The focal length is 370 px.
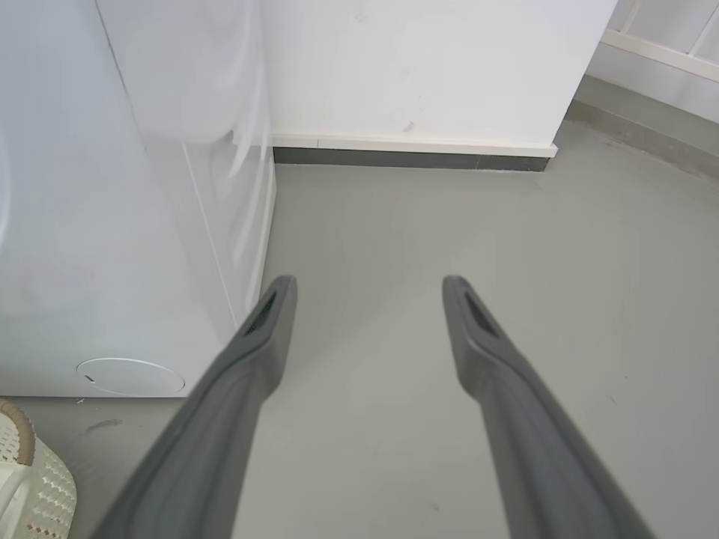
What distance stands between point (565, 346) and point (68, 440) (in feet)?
2.384

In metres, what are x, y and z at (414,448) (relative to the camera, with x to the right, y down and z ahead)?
(0.072, 0.234, 0.483)

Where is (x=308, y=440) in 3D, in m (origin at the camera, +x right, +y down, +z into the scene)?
(-0.067, 0.223, 0.483)

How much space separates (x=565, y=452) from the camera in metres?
0.062

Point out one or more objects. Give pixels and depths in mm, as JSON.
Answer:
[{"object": "dark skirting", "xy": [410, 156], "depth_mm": 894}]

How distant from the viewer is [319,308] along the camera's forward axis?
62.5 cm

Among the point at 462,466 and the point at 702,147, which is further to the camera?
the point at 702,147

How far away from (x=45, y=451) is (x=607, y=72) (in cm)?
169.7

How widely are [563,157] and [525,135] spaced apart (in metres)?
0.227

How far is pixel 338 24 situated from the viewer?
0.688 meters

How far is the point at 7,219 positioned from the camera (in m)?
0.244

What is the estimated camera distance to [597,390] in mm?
553

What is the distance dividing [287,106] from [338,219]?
279mm

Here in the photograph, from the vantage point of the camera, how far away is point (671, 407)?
0.538 meters

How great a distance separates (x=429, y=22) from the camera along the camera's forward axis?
68.2 cm

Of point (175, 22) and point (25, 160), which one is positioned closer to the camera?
point (25, 160)

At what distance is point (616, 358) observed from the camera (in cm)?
59.0
